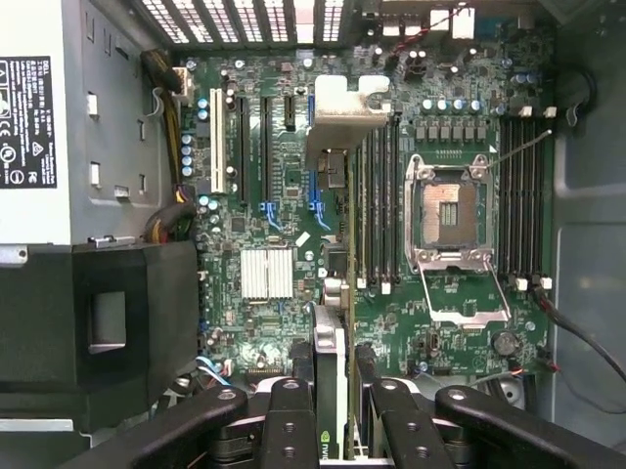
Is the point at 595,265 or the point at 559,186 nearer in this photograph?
the point at 595,265

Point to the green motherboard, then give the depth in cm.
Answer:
(391, 317), 33.8 cm

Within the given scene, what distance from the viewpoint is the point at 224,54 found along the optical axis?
328mm

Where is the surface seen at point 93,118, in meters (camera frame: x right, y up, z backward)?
(-0.123, 0.068, -0.214)

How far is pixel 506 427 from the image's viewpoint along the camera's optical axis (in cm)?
8.7

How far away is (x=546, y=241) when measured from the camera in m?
0.333

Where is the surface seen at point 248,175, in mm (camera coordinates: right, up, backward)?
(-54, 55, -332)

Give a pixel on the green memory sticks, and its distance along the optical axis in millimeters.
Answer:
[377,206], 332 millimeters

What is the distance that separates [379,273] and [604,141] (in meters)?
0.194

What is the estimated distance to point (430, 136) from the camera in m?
0.326

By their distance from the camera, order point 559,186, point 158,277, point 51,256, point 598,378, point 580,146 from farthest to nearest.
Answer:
point 559,186
point 580,146
point 598,378
point 158,277
point 51,256

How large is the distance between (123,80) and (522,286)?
339 mm

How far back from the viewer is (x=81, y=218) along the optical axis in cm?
20.1

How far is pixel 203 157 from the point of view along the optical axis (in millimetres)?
331

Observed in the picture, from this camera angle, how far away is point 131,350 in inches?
8.53

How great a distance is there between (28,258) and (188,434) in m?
0.156

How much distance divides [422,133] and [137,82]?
0.225 m

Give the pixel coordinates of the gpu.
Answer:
(331, 375)

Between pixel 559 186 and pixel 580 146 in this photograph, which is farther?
pixel 559 186

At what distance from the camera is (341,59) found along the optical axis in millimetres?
328
